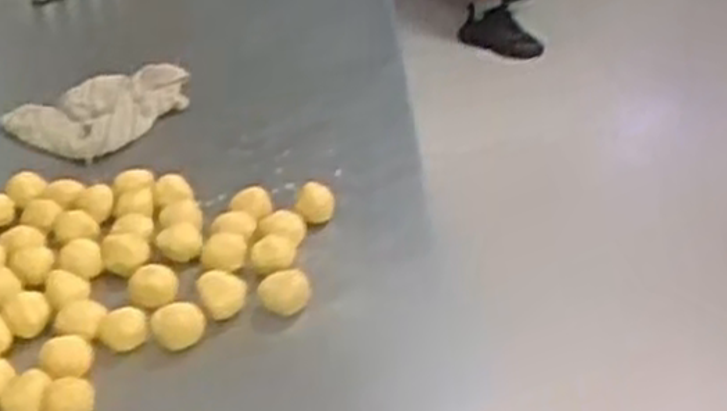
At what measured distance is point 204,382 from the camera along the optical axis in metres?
0.887

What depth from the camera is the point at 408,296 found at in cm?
103.5

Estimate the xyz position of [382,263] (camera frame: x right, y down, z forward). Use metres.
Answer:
(0.018, 0.055, 1.031)

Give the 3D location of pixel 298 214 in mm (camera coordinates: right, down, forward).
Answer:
(-66, 9, 1101)

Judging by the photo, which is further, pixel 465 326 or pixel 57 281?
pixel 465 326

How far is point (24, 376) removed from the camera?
0.889 metres

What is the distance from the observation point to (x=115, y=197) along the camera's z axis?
107.7cm

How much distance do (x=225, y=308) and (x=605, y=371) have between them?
0.625 meters

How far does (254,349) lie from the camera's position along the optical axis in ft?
3.005

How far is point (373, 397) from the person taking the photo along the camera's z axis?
3.134ft

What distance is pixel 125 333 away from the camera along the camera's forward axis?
0.930m

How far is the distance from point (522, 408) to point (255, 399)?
1.588ft

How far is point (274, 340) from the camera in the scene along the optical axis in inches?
36.46

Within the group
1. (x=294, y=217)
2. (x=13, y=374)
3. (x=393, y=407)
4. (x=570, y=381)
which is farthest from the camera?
(x=570, y=381)

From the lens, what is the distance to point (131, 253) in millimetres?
1020

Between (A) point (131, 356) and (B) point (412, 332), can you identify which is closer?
(A) point (131, 356)

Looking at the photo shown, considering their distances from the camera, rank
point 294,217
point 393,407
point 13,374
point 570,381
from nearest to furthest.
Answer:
point 13,374 < point 393,407 < point 294,217 < point 570,381

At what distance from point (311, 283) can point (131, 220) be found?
0.222m

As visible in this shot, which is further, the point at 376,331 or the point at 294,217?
the point at 294,217

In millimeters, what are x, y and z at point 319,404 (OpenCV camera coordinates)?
(-37, 167, 911)

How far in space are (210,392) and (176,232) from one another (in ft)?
0.851

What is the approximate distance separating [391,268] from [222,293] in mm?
177

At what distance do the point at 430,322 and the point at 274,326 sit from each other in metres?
0.188
